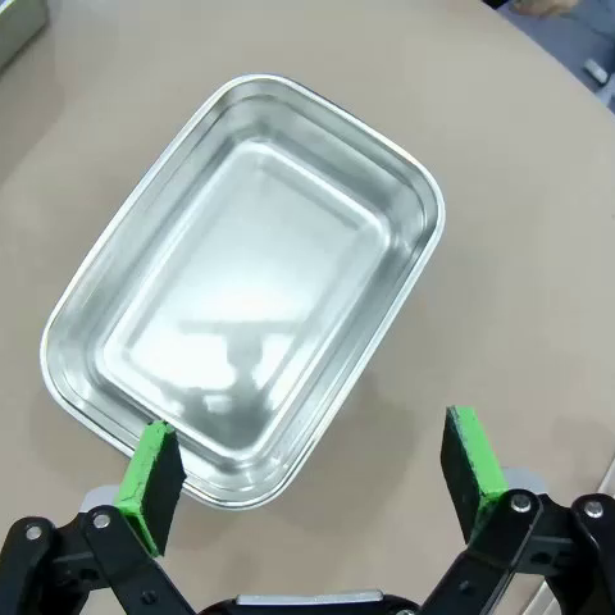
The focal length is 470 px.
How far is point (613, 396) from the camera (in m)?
0.280
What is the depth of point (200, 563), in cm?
23.5
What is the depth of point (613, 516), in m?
0.079
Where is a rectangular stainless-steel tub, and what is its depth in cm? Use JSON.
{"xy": [245, 282], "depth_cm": 25.2}
